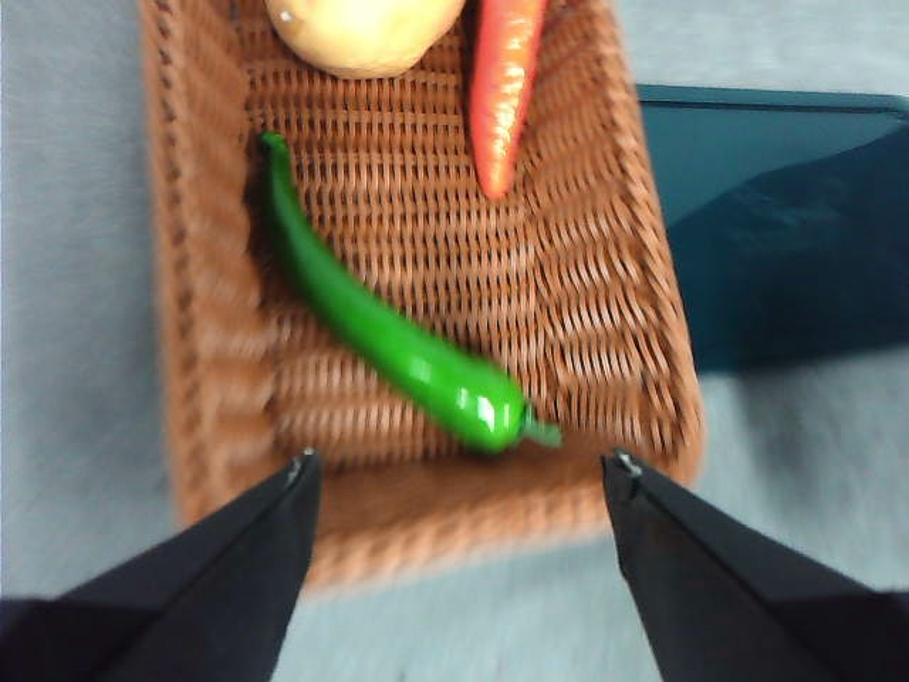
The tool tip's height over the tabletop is 15.6 centimeters.
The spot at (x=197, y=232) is 6.2 centimeters above the tabletop.
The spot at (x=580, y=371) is 2.4 centimeters above the tabletop.
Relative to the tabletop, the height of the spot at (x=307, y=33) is 4.7 centimeters.
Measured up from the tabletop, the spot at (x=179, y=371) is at 6.3 centimeters.
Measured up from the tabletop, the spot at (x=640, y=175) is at 5.9 centimeters.
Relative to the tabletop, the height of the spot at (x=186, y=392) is 6.3 centimeters.
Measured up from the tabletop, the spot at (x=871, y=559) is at 0.0 centimeters.
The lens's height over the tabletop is 28.5 centimeters.
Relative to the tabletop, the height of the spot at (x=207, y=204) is 5.6 centimeters.
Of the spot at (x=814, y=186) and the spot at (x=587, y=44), the spot at (x=814, y=186) is lower.
